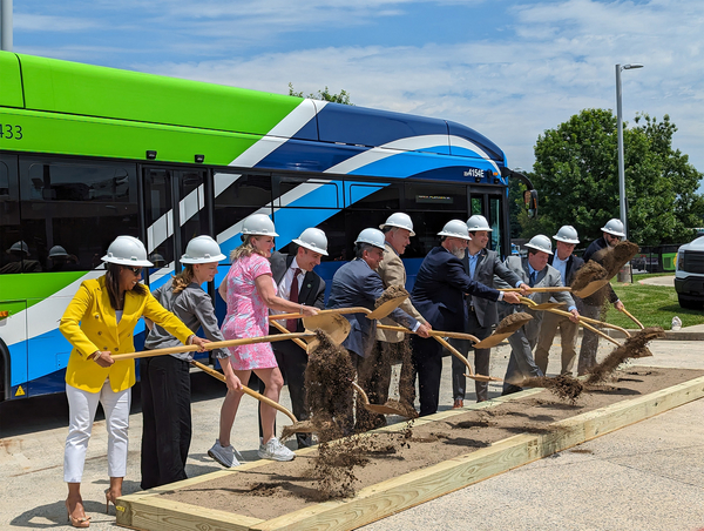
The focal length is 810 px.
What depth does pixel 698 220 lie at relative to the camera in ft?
186

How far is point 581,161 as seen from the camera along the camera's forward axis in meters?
50.1

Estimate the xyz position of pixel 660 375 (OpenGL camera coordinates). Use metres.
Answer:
(3.69, -1.31, -9.70)

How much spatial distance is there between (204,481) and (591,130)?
158ft

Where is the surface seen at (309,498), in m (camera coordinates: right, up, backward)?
(-0.27, -1.46, -5.06)

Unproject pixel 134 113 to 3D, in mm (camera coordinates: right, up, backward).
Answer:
(-2317, 1618, -8625)

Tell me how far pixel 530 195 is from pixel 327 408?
32.1 ft

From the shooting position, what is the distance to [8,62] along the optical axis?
761cm

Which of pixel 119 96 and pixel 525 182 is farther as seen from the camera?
pixel 525 182

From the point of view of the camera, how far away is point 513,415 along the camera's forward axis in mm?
7684

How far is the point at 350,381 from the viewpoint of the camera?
561 cm

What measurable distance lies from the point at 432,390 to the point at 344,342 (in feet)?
4.30

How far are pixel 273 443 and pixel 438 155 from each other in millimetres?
7395

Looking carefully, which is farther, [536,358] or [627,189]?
[627,189]

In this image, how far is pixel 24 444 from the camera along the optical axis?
7602mm

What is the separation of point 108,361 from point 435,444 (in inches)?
113

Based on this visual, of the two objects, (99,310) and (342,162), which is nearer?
(99,310)

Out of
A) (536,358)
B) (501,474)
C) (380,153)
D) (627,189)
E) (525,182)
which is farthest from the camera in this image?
(627,189)

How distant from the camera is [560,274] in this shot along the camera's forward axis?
937cm

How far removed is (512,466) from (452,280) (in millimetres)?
2010

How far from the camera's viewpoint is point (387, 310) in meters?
6.42

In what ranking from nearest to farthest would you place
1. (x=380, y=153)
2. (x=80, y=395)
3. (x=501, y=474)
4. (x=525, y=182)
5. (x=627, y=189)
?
(x=80, y=395) → (x=501, y=474) → (x=380, y=153) → (x=525, y=182) → (x=627, y=189)

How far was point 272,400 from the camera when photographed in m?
6.27
